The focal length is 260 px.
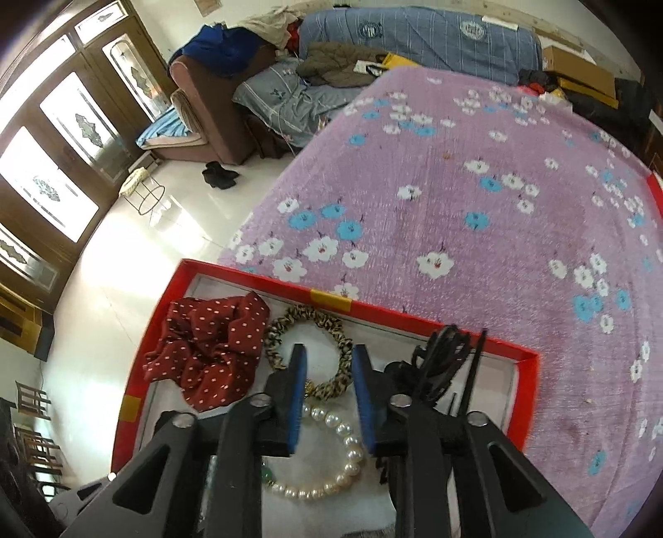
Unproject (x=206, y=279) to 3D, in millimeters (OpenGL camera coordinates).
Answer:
(-100, 4, -192)

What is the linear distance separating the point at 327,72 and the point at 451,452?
159.5 centimetres

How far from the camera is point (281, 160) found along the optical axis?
1496 millimetres

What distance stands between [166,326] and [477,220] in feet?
0.833

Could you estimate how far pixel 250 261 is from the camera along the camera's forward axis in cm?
20.3

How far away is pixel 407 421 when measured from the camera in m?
0.067

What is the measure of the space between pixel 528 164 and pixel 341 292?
0.857 feet

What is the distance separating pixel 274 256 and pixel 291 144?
125.9 centimetres

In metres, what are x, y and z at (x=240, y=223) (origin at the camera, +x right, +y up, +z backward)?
(-0.490, 0.345, -1.337)

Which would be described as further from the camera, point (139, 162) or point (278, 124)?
point (139, 162)

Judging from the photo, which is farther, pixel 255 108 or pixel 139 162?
pixel 139 162

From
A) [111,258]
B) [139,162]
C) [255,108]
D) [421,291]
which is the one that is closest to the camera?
[421,291]

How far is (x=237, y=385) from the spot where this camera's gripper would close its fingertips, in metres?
0.057

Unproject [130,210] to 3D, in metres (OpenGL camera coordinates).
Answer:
(-1.958, 0.750, -1.888)

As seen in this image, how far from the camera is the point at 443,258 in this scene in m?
0.177

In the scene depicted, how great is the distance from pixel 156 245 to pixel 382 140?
1787mm

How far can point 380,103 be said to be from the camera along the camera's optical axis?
283 mm

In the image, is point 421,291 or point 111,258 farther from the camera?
point 111,258

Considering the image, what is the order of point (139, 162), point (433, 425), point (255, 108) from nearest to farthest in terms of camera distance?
point (433, 425)
point (255, 108)
point (139, 162)

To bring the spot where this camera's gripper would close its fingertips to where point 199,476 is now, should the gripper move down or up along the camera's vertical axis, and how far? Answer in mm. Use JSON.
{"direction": "down", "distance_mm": 21}

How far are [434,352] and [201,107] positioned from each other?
5.461 ft

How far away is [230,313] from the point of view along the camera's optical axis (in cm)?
14.6

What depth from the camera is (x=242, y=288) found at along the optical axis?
0.599ft

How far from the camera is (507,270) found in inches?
6.32

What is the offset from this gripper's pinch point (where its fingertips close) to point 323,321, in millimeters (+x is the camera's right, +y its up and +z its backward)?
(-4, 13, -33)

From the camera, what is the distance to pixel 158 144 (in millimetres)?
1682

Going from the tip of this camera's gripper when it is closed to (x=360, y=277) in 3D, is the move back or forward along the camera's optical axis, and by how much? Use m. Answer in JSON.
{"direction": "forward", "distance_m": 0.056}
